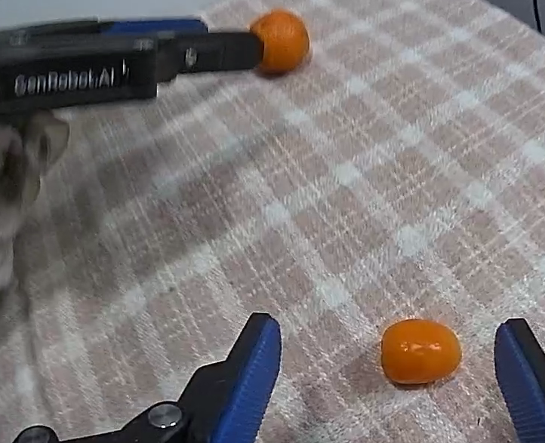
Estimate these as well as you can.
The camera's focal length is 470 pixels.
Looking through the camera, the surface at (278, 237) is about 21.1 centimeters away.
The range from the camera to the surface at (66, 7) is 29.7 centimeters.
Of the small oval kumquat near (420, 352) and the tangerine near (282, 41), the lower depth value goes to the small oval kumquat.
